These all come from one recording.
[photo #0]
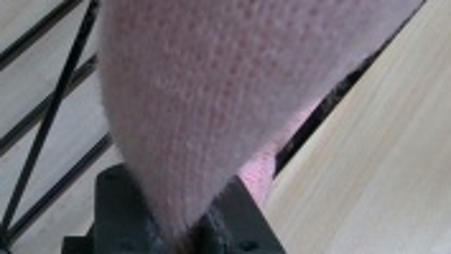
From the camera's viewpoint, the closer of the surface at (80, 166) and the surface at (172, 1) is the surface at (172, 1).
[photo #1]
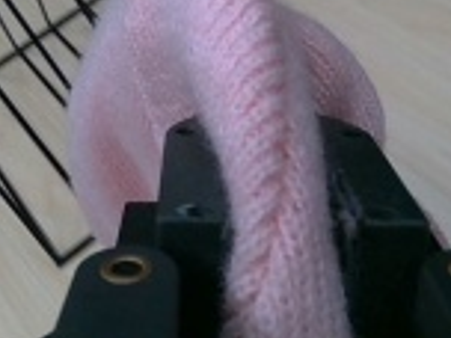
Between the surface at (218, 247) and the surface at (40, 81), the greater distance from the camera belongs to the surface at (40, 81).
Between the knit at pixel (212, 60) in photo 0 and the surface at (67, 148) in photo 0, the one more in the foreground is the knit at pixel (212, 60) in photo 0.
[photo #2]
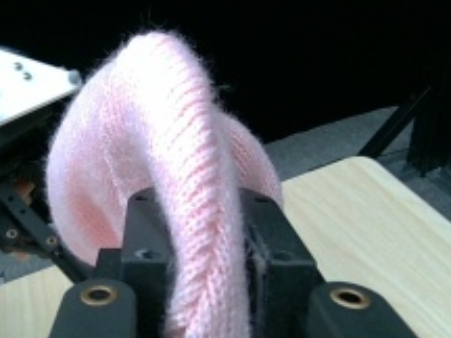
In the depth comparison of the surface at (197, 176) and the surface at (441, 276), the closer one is the surface at (197, 176).
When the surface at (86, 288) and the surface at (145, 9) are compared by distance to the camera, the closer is the surface at (86, 288).
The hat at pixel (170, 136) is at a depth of 87 millimeters.
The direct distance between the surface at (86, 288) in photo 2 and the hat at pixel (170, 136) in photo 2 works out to 33 millimeters.
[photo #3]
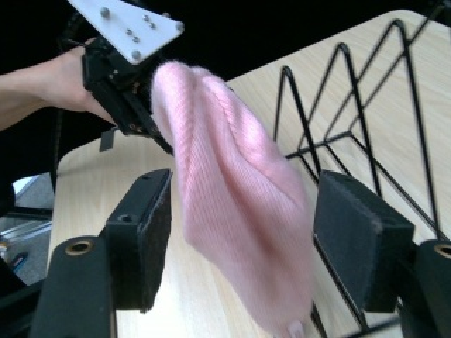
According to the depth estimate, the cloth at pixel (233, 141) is 147 millimeters from the camera.
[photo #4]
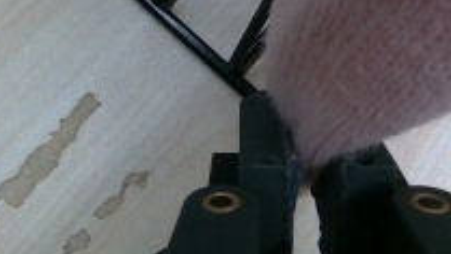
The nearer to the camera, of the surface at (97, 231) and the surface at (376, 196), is the surface at (376, 196).
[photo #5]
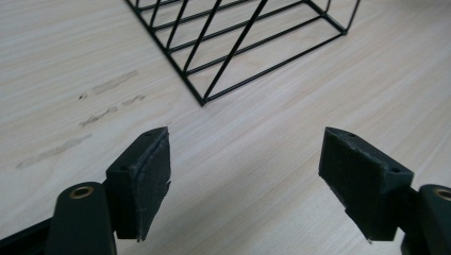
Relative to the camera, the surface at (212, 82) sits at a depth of 189 millimeters.
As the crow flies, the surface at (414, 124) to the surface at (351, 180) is 192 millimeters.
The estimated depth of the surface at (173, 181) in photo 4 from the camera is 139 millimeters.
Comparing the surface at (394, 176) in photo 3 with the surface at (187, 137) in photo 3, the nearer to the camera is the surface at (187, 137) in photo 3.
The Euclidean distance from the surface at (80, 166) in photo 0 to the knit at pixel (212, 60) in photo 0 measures 174 millimeters.
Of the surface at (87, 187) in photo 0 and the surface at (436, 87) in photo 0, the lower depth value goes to the surface at (87, 187) in photo 0.
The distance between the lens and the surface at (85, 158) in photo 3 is 466 millimeters.
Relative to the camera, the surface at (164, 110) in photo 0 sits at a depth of 78 millimeters.
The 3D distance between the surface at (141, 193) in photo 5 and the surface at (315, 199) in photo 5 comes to 141 millimeters.
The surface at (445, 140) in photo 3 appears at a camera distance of 314 millimeters.
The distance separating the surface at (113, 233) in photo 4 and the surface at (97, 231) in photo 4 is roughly 4 millimeters.
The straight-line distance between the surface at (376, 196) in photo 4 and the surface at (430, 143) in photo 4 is 71 millimeters.
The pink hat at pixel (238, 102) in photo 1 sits 84 millimeters from the camera.
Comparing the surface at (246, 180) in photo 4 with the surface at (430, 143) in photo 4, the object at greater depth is the surface at (430, 143) in photo 4.
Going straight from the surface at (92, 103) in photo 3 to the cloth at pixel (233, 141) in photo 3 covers 220 millimeters.
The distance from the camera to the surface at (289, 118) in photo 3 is 393 millimeters.
